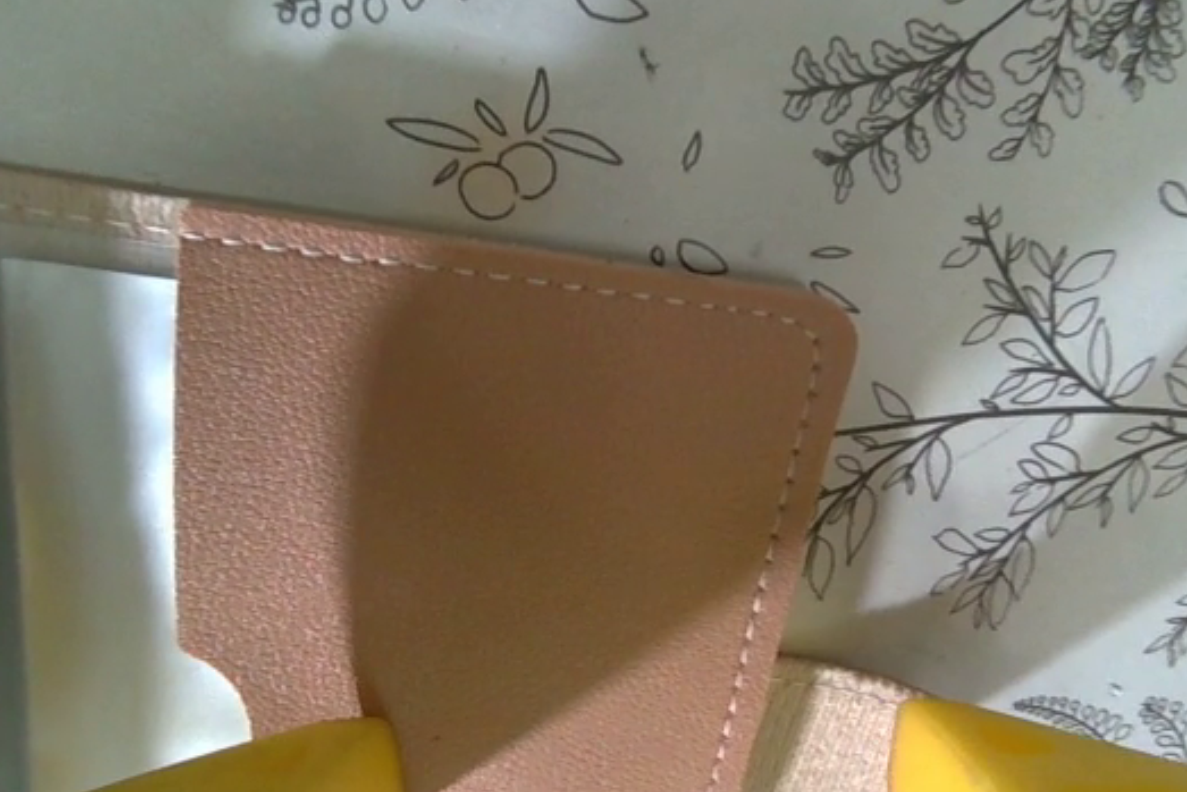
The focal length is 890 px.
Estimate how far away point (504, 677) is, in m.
0.089
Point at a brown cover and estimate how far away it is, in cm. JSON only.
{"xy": [495, 486], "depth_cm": 8.2}
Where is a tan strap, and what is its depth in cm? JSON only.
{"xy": [822, 743], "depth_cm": 10.2}
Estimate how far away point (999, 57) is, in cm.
8.2
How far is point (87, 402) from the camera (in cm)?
7.9
